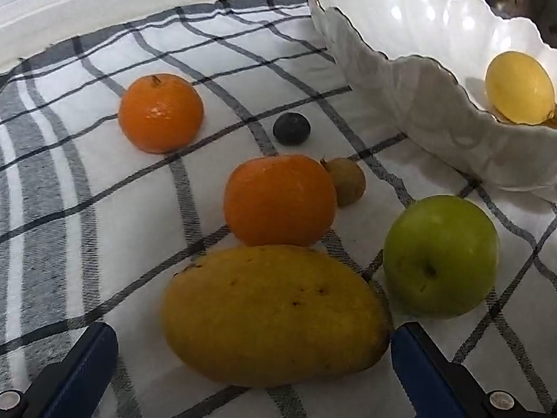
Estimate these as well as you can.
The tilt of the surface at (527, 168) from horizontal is 66 degrees.
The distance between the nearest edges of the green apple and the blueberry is 86 mm.
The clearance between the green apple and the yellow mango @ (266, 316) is 15 mm.
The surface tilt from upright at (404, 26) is 46 degrees.
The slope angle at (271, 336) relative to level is 27 degrees.
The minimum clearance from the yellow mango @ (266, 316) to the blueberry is 93 mm.
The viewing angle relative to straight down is 41 degrees.
